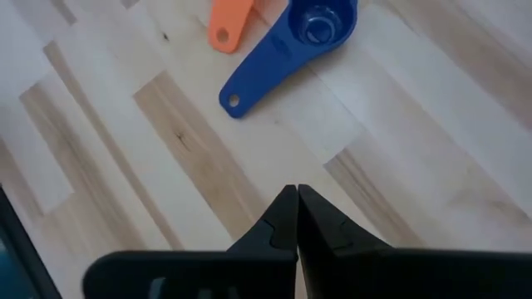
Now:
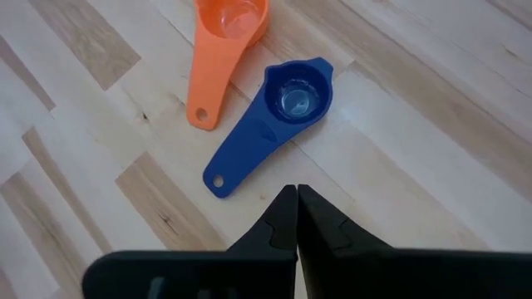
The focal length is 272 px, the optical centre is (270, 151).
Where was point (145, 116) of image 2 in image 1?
[165, 36]
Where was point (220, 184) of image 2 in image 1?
[236, 104]
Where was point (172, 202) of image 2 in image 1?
[187, 119]
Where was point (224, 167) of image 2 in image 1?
[241, 87]
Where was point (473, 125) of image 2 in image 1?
[495, 65]
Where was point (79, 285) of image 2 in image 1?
[93, 191]
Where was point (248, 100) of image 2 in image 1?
[269, 25]
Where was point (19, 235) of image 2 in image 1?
[38, 141]
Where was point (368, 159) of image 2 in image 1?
[384, 91]
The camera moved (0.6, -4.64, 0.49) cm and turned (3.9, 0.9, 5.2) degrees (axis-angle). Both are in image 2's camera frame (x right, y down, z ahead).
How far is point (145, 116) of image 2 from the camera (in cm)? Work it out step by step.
Match in image 1: (165, 36)
Lens distortion: small
Corrected for the turn = (165, 36) rotated by (-3.9, -0.9, -5.2) degrees = (154, 66)
Shift in y = 66 - 116 = -50 px
Pixels from centre = 66 - 151 = -85 px
Depth = (focal length * move down - pixels from centre * move ahead) / shift = (272 * (-4.64) - (-85) * 0.49) / (-50) = (-1262.08 - (-41.65)) / (-50) = -1220.43 / (-50) = 24.4 cm
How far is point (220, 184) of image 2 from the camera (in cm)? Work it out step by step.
Match in image 1: (236, 104)
Lens distortion: small
Corrected for the turn = (236, 104) rotated by (-3.9, -0.9, -5.2) degrees = (229, 126)
Shift in y = 126 - 184 = -58 px
Pixels from centre = 126 - 151 = -25 px
Depth = (focal length * move down - pixels from centre * move ahead) / shift = (272 * (-4.64) - (-25) * 0.49) / (-58) = (-1262.08 - (-12.25)) / (-58) = -1249.83 / (-58) = 21.5 cm
